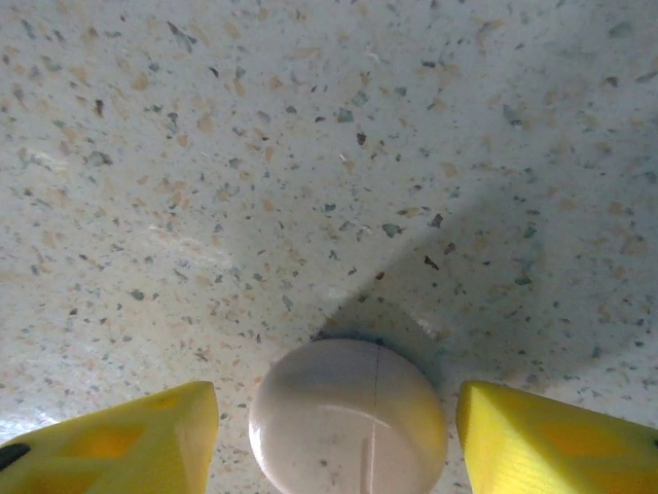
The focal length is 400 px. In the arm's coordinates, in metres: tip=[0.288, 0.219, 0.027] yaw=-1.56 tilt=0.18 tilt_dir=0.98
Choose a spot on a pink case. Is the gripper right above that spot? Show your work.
Pink case: pixel (348, 418)
Spot straight below the gripper: (336, 400)
Gap right in the image: about 0.004 m
Gap up in the image: about 0.001 m
Image right, in the arm's axes = (cos(yaw), sin(yaw)) = (cos(-1.56), sin(-1.56)) = (0.011, -1.000)
Image up, in the arm's axes = (-sin(yaw), cos(yaw)) = (1.000, 0.011)
Move = gap right * image right + gap up * image up = 0.004 * (0.011, -1.000) + 0.001 * (1.000, 0.011) = (0.001, -0.004) m
Goal = tip + move = (0.288, 0.219) + (0.001, -0.004) = (0.289, 0.215) m
Distance to move = sqrt(0.001^2 + (-0.004)^2) = 0.004 m
Lined up (within 0.02 m)? 0.004 < 0.02, so yes
